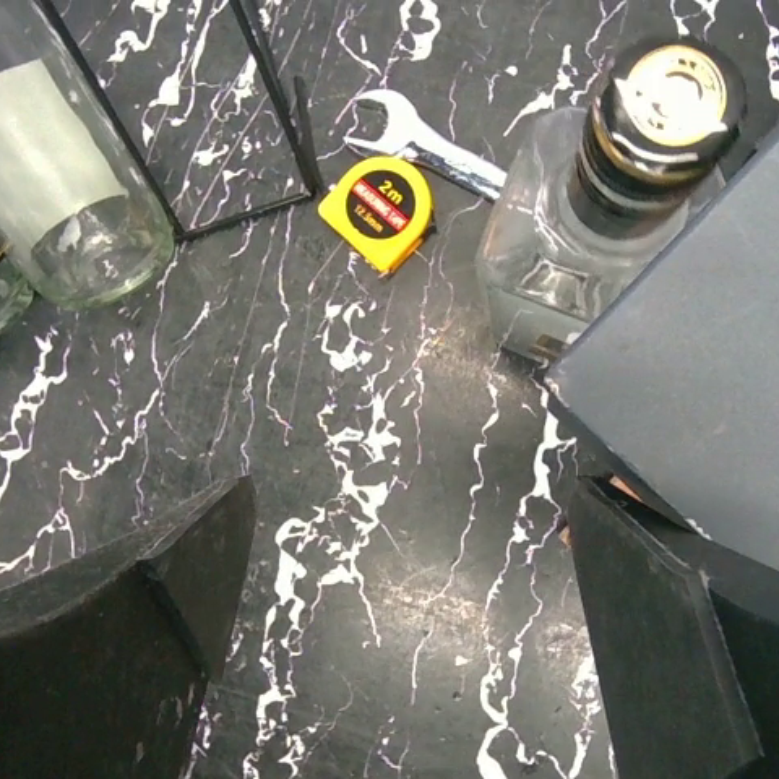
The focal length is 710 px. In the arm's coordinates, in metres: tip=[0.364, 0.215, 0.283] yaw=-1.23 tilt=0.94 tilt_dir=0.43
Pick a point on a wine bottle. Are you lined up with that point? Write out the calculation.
Wine bottle: at (550, 244)
Going straight down, the gripper lands at: (467, 456)
Offset right in the picture ~ 0.035 m
Offset up in the picture ~ 0.069 m
Picture right, in the arm's axes = (cos(yaw), sin(yaw)) = (cos(-1.23), sin(-1.23)) = (0.334, -0.942)
Picture up, in the arm's axes = (-sin(yaw), cos(yaw)) = (0.942, 0.334)
Move = offset right * picture right + offset up * picture up = 0.035 * (0.334, -0.942) + 0.069 * (0.942, 0.334) = (0.077, -0.010) m
New position = tip + move = (0.364, 0.215) + (0.077, -0.010) = (0.441, 0.205) m
Length of the move = sqrt(0.077**2 + (-0.010)**2) = 0.078 m
Lined up (within 0.02 m)? 0.078 >= 0.02, so no
